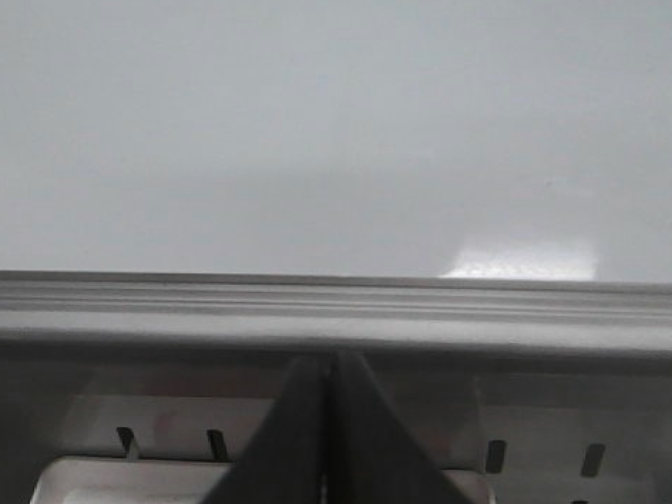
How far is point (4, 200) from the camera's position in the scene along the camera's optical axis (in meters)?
0.220

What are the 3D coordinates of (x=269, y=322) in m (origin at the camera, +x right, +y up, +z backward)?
(-0.019, -0.020, -0.203)

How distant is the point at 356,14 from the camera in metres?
0.223

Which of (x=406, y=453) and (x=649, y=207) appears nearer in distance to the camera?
(x=406, y=453)

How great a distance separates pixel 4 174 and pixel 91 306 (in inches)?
2.09

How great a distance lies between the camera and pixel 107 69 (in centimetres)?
22.2

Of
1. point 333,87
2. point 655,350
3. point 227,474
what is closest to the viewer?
point 227,474

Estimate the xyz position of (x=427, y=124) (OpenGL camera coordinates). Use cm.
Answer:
(2.9, 4.0, -21.7)

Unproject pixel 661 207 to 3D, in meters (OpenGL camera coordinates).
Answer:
(0.099, 0.014, -0.214)

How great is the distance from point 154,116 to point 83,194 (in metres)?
0.033

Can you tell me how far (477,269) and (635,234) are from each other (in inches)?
1.92

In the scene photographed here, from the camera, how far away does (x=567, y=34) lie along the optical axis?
0.730ft

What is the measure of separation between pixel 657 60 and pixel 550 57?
0.109 feet

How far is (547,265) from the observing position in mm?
209

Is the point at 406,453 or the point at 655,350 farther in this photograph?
the point at 655,350

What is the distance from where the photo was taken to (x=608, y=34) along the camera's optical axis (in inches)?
8.75

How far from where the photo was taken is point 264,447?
8.5 cm

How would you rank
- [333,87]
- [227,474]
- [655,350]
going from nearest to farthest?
1. [227,474]
2. [655,350]
3. [333,87]

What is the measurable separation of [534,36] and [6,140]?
0.172m

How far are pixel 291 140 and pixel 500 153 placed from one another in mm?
66

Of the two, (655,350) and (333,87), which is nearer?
(655,350)

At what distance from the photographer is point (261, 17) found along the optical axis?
0.736 ft

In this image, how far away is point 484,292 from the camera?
20.3 cm
